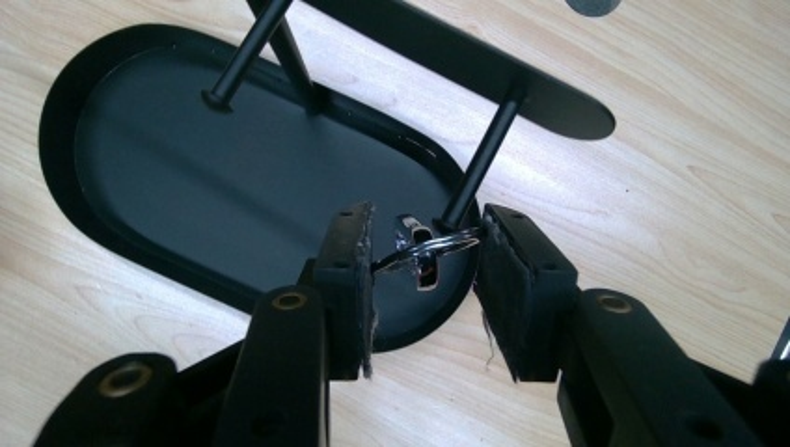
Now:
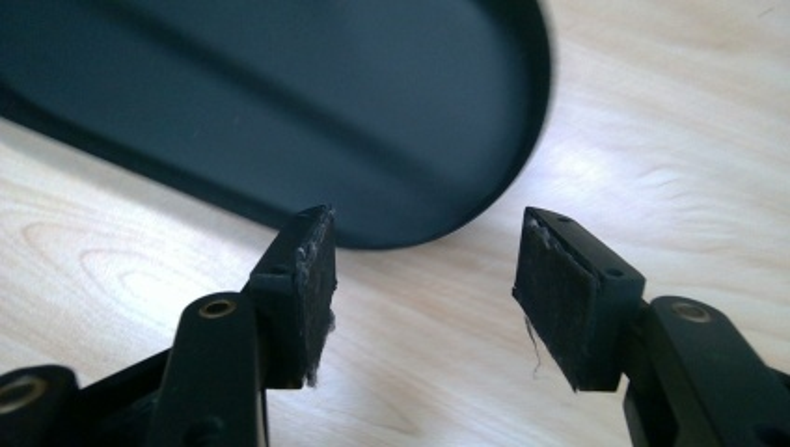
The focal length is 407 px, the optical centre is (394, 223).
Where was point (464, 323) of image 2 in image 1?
[419, 388]
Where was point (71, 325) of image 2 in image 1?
hidden
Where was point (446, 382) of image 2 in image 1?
[406, 424]
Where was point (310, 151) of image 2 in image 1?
hidden
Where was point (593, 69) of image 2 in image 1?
hidden
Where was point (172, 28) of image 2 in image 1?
[233, 187]
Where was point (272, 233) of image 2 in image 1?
hidden
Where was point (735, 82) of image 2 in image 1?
[603, 236]
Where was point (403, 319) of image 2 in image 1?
[380, 384]
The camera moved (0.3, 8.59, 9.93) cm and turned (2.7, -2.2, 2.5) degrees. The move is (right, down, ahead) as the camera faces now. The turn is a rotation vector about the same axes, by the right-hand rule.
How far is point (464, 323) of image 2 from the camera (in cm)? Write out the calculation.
Match in image 1: (419, 388)
Lens distortion: small
With the camera's turn undone = (419, 388) rotated by (-2.7, 2.2, -2.5) degrees = (443, 410)
Parallax in y = 410 - 323 = 87 px
Pixels from centre = 410 - 223 = 187 px
Depth = (focal length · move down - pixels from centre · move ahead) / parallax = (407 · 8.59 - 187 · 9.93) / 87 = (3496.13 - 1856.91) / 87 = 1639.22 / 87 = 18.8 cm
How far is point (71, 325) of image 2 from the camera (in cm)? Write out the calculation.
Match in image 1: hidden, so can't triangulate
Depth ≈ 18.3 cm
